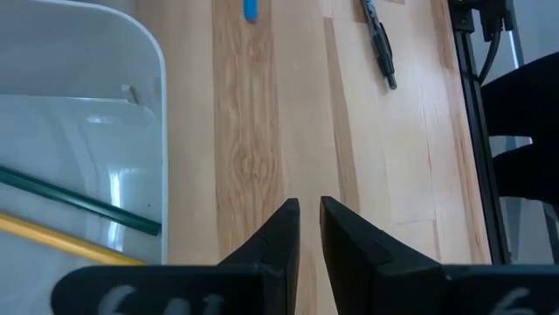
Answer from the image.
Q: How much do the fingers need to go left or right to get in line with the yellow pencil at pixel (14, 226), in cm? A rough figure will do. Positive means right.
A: -15
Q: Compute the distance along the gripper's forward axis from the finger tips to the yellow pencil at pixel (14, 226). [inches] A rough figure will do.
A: 1
